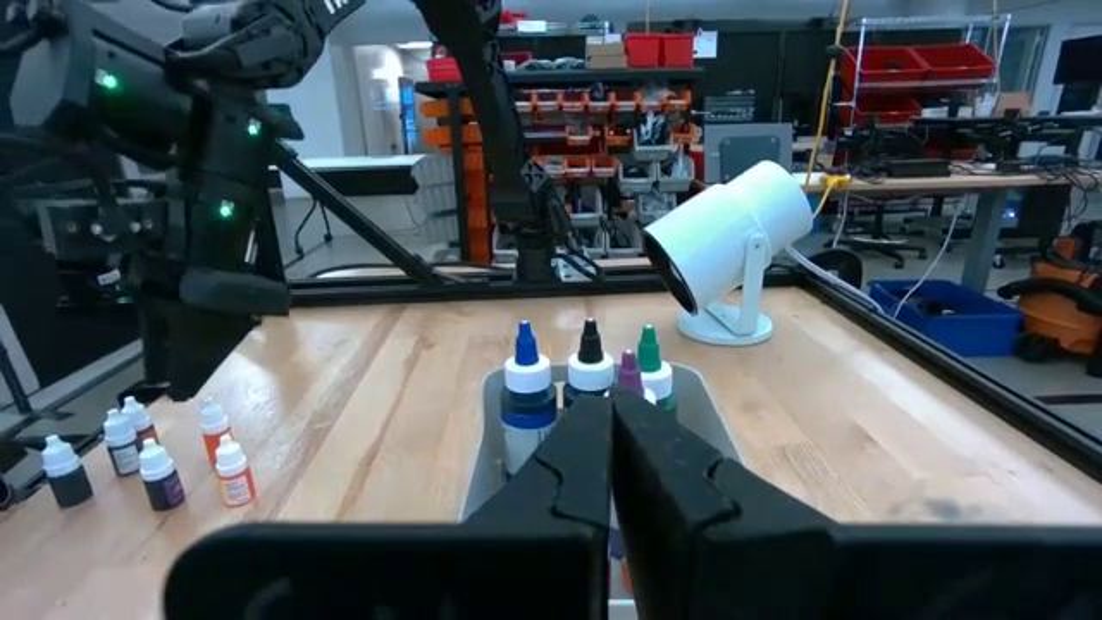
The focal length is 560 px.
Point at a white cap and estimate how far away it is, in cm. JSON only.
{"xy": [59, 457], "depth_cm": 36.6}
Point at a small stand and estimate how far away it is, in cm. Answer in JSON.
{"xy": [729, 326], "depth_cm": 60.3}
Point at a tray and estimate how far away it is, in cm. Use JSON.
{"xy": [698, 414], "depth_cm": 33.1}
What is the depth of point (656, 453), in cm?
7.7
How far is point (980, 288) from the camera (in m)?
2.66
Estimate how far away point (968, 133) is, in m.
2.90
